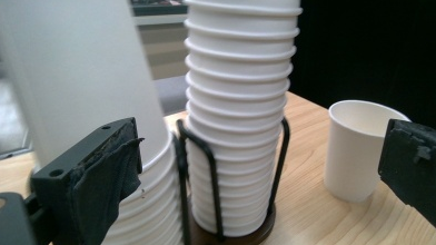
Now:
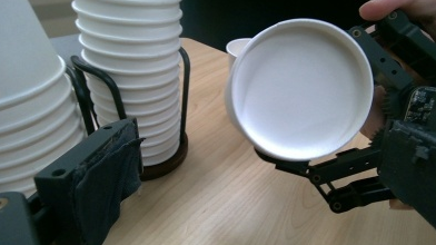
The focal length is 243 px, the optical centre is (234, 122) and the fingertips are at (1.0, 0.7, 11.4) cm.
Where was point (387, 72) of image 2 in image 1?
out of view
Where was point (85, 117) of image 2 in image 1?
[181, 184]
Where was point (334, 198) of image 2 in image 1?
out of view
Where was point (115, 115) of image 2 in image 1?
[208, 183]
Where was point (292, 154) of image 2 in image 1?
out of view
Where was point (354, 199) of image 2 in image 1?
out of view
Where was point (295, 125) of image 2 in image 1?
out of view
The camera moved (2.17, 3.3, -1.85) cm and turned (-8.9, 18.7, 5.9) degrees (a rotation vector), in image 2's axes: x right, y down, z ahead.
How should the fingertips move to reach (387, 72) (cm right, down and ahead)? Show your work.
In image 1: out of view, so can't triangulate
Depth by eye ≈ 14.5 cm
Right of the camera ≈ 9.3 cm
Down from the camera ≈ -3.0 cm
Offset = (right, down, depth) - fingertips = (9.3, -3.0, 14.5) - (1.0, 0.7, 11.4) = (8.3, -3.7, 3.1) cm
Between the fingers? no
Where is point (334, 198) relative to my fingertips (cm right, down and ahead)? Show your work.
In image 1: out of view, so can't triangulate
Depth by eye ≈ 16.1 cm
Right of the camera = (x - centre x) · depth / focal length = (334 - 234) · 16.1 / 243 = 6.6 cm
Down from the camera = (y - centre y) · depth / focal length = (198 - 122) · 16.1 / 243 = 5.0 cm
Offset = (right, down, depth) - fingertips = (6.6, 5.0, 16.1) - (1.0, 0.7, 11.4) = (5.6, 4.3, 4.7) cm
Between the fingers? no
